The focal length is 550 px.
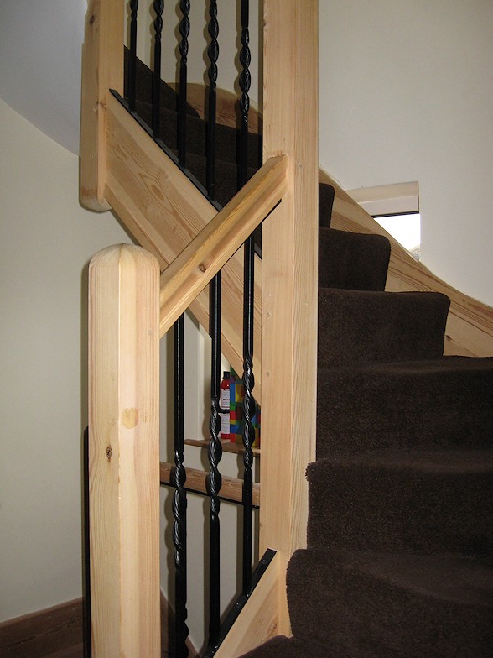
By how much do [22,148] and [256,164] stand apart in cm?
108

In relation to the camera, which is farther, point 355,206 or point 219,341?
point 355,206

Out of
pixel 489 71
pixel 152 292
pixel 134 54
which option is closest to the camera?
pixel 152 292

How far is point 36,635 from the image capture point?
246 cm

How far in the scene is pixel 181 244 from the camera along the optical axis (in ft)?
4.89

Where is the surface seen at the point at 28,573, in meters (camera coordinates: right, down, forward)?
(-0.98, 1.10, 2.46)

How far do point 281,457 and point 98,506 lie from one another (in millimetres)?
507

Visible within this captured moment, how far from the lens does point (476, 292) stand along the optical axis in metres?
2.05

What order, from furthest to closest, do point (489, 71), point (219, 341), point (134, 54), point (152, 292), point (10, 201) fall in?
point (10, 201)
point (489, 71)
point (134, 54)
point (219, 341)
point (152, 292)

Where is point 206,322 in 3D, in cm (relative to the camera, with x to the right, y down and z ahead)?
(-11, -2, 148)

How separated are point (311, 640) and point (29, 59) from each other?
2165mm

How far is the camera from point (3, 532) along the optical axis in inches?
94.1

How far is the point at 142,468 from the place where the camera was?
0.78m

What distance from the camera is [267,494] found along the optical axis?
3.97 feet

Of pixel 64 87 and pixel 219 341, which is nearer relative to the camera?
pixel 219 341

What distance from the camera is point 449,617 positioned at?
3.18 ft

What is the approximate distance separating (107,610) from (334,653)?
524 mm

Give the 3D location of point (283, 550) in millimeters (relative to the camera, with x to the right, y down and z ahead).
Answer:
(80, 478, 1181)

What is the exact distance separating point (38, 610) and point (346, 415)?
6.40 feet

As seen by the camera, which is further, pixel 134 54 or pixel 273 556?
pixel 134 54

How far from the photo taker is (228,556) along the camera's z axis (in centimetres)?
248

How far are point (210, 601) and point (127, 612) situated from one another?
15.9 inches

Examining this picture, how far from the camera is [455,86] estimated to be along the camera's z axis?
6.86 ft
